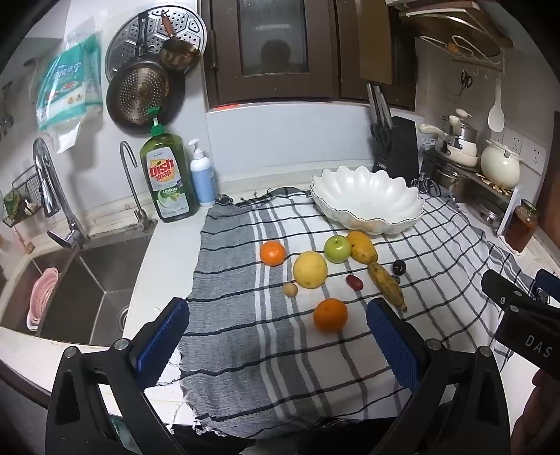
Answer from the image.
### What's the z-distance of the checked cloth located at x=280, y=350 from the camera? In millimetres, please. Answer in JSON.
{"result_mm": 257}

### How far into the scene is pixel x=287, y=236, counting from the camera? In millimetres, please. Answer in JSON.
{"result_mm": 450}

### How far away does pixel x=184, y=267 sit from the point where this was shot? In millimetres, please. Answer in JSON.
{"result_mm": 393}

### Work out how far pixel x=434, y=248 is from the checked cloth located at x=280, y=350. In millimetres, please. Answer in JSON.
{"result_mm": 393}

### So how far away from us is pixel x=105, y=229 in this picture? In millimetres, please. Answer in JSON.
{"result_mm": 538}

